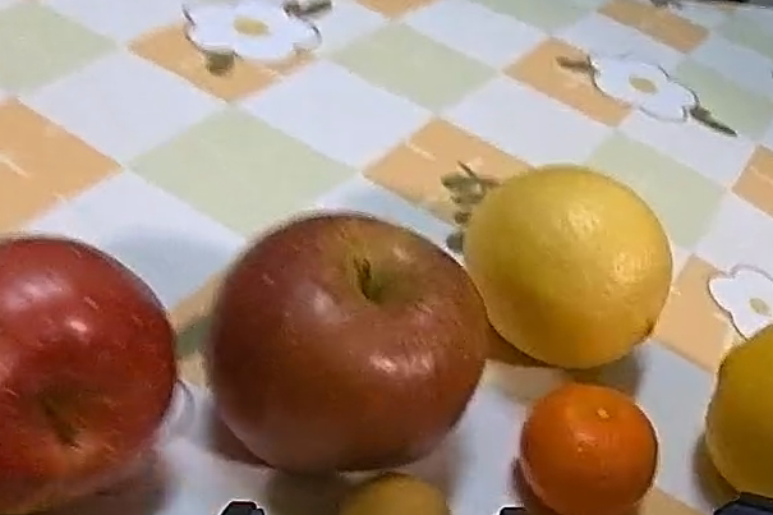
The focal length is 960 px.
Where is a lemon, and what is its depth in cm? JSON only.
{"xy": [566, 253], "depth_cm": 25.3}
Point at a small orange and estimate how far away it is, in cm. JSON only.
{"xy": [587, 444], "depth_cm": 23.3}
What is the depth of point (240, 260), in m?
0.216
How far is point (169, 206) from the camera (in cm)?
29.9
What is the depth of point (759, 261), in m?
0.349
